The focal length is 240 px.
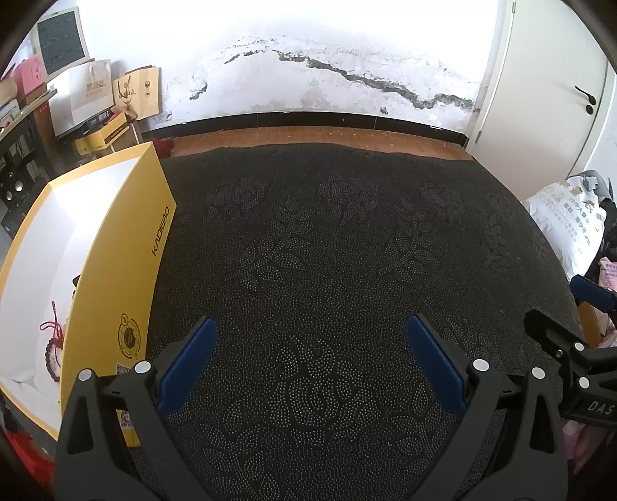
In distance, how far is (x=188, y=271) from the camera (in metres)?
0.236

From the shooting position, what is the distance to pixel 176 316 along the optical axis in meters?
0.204

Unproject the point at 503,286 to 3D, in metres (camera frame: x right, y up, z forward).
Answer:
(0.264, -0.050, 0.238)

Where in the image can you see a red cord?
(58, 332)

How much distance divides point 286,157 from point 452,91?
1652 millimetres

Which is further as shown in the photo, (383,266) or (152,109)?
(152,109)

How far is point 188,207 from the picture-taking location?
295mm

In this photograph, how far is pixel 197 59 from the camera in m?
0.954

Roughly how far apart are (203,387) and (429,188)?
16.19 inches

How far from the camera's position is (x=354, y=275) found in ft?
0.800

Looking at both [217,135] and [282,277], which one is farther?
[217,135]

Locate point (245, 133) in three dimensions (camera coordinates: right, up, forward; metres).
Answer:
(-0.407, 0.744, 1.347)

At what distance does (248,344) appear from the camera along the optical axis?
19.4 centimetres

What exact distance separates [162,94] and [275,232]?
1.569 meters

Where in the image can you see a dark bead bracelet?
(52, 356)

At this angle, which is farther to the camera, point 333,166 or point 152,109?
point 152,109

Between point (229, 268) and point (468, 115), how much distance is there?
1994 millimetres

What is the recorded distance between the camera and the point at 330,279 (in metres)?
0.240

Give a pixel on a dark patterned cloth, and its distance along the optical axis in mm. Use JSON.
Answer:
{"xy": [328, 251], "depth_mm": 262}

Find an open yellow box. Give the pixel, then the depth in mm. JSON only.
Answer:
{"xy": [127, 246], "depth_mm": 169}

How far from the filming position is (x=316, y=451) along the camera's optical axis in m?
0.139
